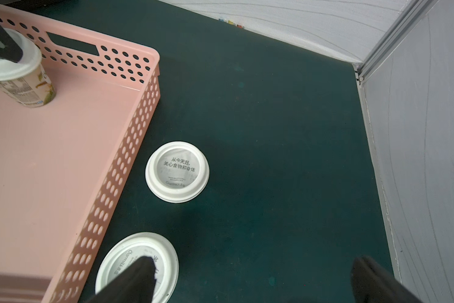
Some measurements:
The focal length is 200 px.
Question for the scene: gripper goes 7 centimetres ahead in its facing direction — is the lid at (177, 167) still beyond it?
yes

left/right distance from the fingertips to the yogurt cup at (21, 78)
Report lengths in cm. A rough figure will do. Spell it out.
left: thirty centimetres

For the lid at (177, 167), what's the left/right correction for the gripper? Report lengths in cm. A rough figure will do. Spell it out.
left: nine centimetres

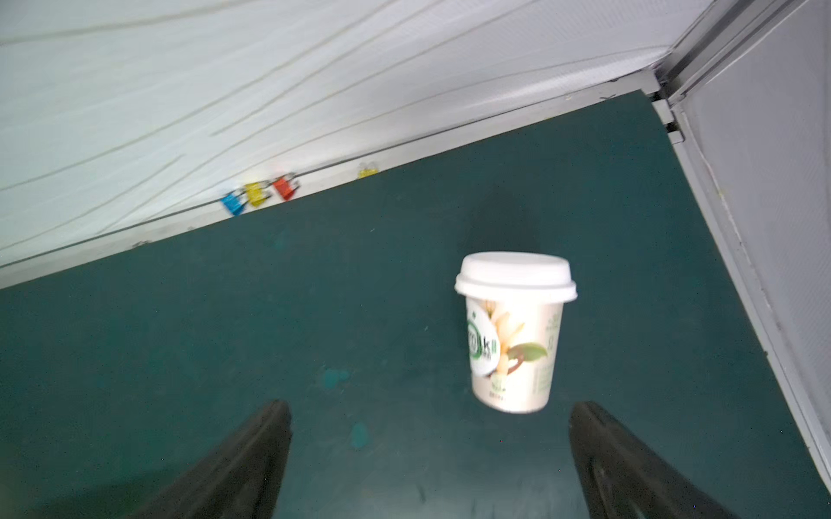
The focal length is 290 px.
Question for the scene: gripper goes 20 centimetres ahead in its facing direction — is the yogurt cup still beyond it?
no

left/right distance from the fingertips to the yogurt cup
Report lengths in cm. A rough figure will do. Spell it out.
right: five centimetres

